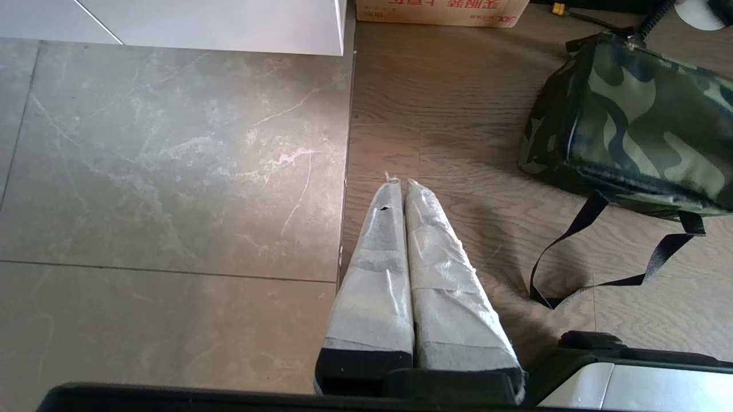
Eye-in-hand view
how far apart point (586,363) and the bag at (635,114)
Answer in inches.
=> Best guess: 13.8 in.
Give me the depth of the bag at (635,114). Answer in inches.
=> I'd estimate 20.0 in.
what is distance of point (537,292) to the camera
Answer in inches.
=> Looks like 24.5 in.
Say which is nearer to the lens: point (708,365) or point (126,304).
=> Pretty sure it's point (708,365).
